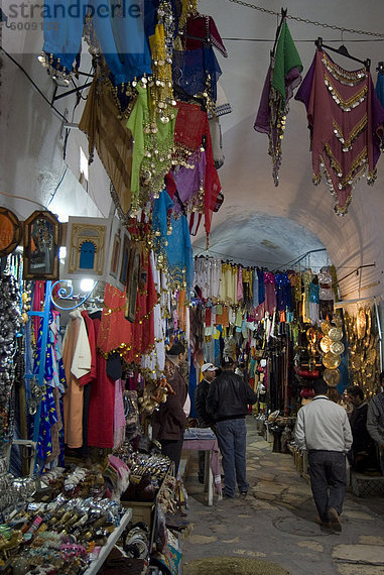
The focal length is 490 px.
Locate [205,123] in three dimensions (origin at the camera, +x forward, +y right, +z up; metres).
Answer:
(3.56, 0.10, 1.19)

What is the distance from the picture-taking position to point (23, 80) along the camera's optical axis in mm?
2944

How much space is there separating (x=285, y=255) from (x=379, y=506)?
29.4ft

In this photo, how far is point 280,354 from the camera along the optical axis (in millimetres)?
13287

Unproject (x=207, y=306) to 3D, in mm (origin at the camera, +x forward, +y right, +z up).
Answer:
(11677, 360, -443)

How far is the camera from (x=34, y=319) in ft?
10.5

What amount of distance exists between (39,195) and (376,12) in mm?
4737

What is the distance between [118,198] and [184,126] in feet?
2.73

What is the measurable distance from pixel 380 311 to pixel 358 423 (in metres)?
2.12

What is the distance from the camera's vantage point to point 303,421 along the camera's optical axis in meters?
5.71

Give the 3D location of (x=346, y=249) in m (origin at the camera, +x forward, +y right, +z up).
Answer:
(9.91, 3.12, 0.77)

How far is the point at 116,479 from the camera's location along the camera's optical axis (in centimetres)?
339

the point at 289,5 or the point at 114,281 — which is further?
the point at 289,5

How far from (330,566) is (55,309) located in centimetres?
325

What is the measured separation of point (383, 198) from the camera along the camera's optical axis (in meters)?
7.62

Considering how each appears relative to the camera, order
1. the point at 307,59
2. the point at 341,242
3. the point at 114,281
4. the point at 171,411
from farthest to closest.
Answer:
the point at 341,242 → the point at 307,59 → the point at 171,411 → the point at 114,281

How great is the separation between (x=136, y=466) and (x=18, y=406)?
148 centimetres

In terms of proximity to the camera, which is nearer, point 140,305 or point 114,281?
point 114,281

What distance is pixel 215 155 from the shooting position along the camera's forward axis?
4418 millimetres

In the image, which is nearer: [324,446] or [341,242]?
[324,446]

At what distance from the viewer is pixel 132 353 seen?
4.08 m

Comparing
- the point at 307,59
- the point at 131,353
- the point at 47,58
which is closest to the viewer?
the point at 47,58

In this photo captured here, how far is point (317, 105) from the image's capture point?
16.1ft
